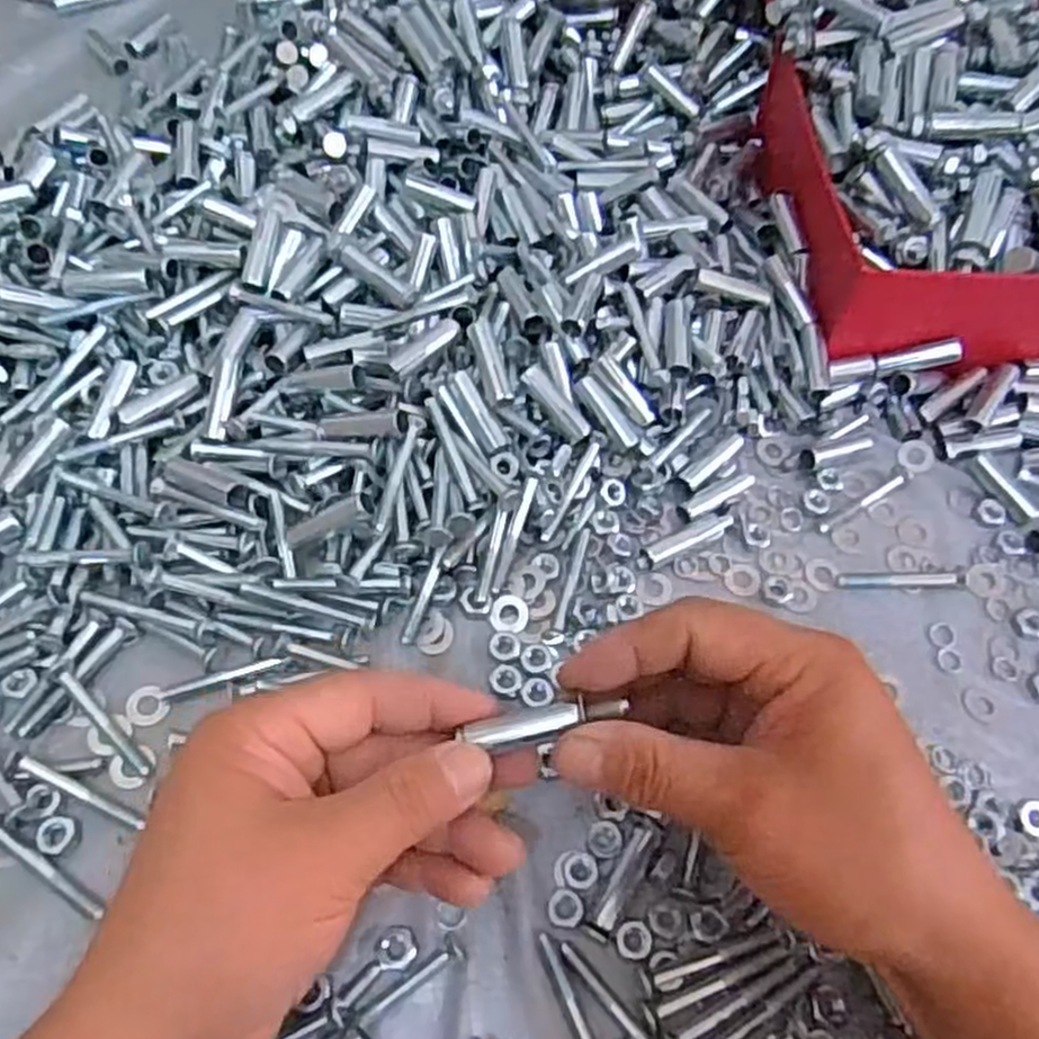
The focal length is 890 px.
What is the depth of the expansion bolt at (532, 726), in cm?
28.3
